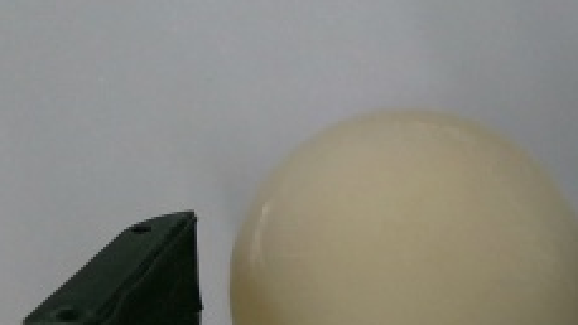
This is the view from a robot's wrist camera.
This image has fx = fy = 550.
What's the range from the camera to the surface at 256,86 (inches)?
5.5 in.

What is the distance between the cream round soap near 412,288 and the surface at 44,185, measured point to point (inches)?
3.9 in.

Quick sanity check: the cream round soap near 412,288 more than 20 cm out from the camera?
No.

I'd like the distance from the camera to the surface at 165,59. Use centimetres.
14.5 cm.

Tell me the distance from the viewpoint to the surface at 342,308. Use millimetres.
94 mm.

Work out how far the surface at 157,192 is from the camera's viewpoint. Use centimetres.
13.8 cm.

